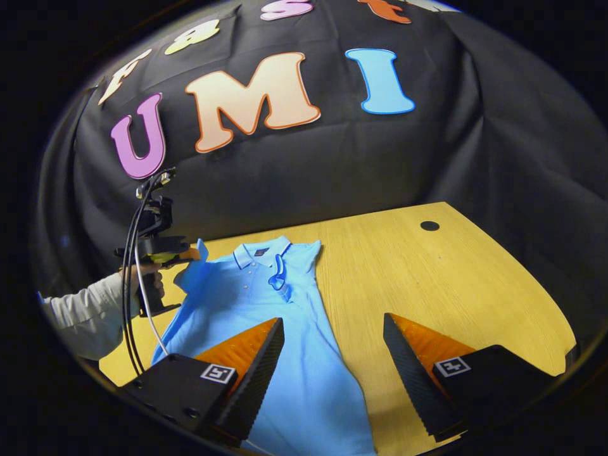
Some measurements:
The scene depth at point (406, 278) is 35.9 cm.
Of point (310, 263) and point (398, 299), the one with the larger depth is point (310, 263).
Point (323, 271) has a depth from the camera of 44.1 cm.
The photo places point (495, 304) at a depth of 21.9 cm.
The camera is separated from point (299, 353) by 26.7 cm.
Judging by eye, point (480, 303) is 23.8 cm from the camera.
